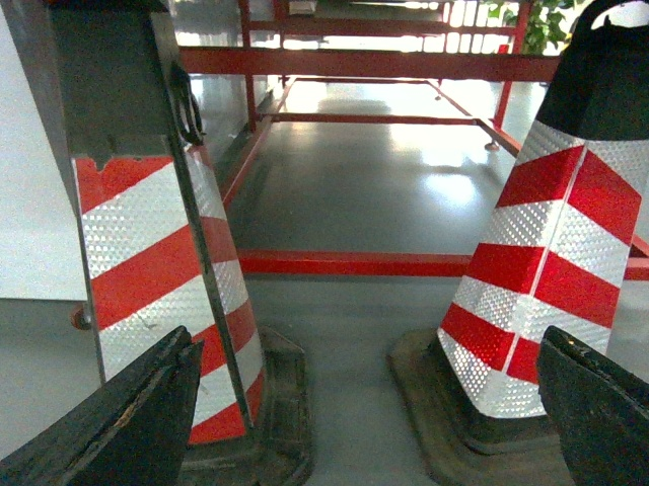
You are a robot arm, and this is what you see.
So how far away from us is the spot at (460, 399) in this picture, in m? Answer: Maybe 0.671 m.
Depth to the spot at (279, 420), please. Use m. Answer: It's about 0.653 m away.
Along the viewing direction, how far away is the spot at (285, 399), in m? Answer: The depth is 0.691 m.
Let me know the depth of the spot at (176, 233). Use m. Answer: 0.439 m or so.
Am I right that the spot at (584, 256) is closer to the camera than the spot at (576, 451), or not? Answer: No.
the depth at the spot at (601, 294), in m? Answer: 0.555 m from the camera.
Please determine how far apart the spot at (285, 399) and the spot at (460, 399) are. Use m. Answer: Approximately 0.290 m.
